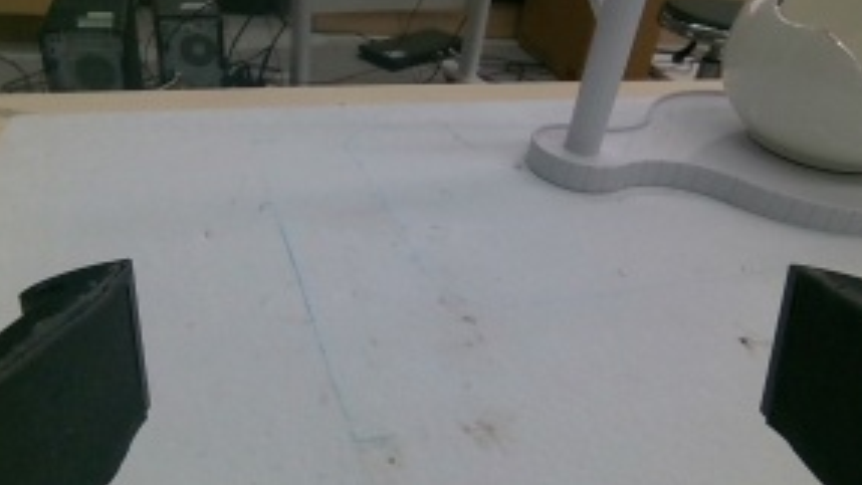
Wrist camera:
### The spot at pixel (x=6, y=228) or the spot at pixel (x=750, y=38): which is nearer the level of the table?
spot at pixel (x=6, y=228)

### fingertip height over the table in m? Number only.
0.098

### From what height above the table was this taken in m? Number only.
0.169

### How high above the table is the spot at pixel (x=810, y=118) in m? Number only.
0.047

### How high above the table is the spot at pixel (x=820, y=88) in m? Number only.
0.065

